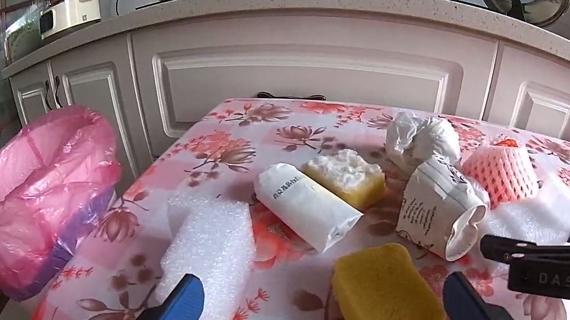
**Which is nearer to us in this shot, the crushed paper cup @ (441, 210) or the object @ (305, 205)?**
crushed paper cup

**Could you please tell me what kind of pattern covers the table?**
The table is covered with a pink and red floral pattern.

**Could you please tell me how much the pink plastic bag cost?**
I'm sorry, but I can't tell its price from the photo.

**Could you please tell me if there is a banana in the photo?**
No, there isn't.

